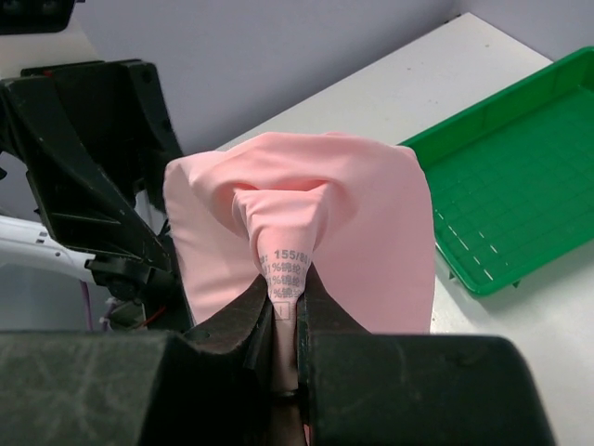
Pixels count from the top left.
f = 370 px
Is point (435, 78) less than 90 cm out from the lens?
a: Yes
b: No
a
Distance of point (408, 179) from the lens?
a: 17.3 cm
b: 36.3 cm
a
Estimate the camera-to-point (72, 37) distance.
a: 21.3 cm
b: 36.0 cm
a
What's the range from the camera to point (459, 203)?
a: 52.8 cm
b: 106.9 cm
a
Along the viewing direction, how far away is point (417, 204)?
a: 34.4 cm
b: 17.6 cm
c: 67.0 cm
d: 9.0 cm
b
